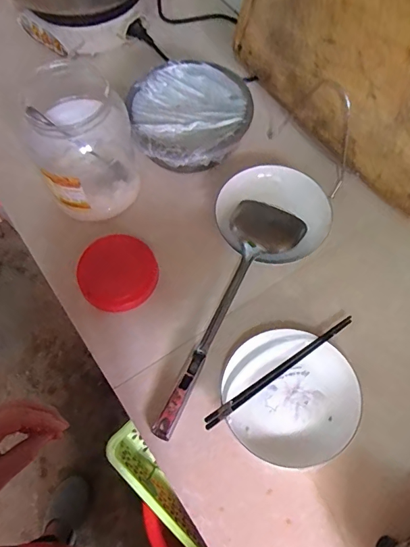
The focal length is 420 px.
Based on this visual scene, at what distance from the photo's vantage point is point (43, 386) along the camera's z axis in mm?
1383

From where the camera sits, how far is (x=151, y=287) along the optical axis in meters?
0.625

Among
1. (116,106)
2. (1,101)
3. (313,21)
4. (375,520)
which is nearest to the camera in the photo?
(375,520)

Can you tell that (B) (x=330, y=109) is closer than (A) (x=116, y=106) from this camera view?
No

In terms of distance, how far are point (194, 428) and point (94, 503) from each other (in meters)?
0.893

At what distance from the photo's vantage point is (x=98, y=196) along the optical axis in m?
0.662

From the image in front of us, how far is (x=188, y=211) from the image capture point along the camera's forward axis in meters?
0.691

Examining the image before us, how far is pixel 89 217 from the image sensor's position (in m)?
0.670

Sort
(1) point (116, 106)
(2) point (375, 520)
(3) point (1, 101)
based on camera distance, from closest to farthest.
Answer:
1. (2) point (375, 520)
2. (1) point (116, 106)
3. (3) point (1, 101)

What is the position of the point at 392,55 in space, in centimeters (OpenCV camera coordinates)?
(23.2, -26.9, 56.9)

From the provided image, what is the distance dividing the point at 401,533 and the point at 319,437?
135 millimetres

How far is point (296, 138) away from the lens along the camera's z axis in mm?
745

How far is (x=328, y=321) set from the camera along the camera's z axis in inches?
23.86

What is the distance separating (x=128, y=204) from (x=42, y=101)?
0.196 metres

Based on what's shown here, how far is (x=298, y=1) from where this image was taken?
2.127ft

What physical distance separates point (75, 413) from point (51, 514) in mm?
298

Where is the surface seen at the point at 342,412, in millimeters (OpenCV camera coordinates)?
(174, 178, 534)

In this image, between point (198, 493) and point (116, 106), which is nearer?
point (198, 493)

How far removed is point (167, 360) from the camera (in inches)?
23.06

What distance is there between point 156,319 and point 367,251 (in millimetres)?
335

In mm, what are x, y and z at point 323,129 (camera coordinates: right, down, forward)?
(183, -221, 696)

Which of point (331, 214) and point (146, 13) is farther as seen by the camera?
point (146, 13)

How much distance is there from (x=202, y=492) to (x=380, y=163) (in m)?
0.508
